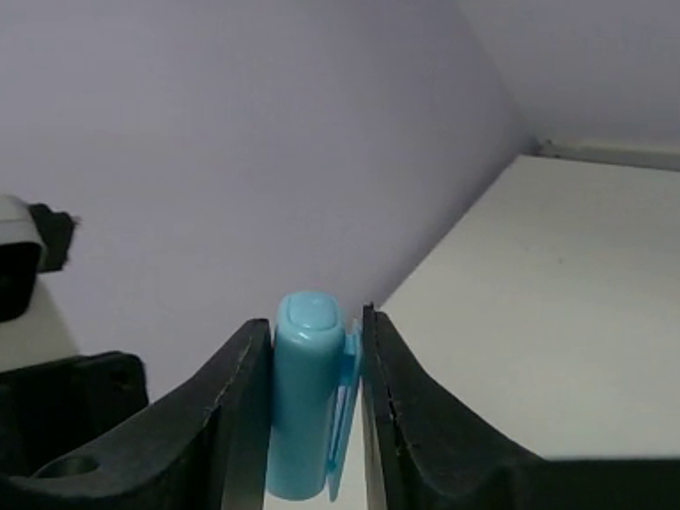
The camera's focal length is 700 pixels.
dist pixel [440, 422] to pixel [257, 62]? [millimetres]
663 mm
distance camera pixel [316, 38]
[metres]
0.732 m
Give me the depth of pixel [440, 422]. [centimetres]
8.9 cm
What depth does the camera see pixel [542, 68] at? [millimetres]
763 mm
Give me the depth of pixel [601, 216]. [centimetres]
71.5 cm
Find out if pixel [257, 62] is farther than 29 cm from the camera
yes
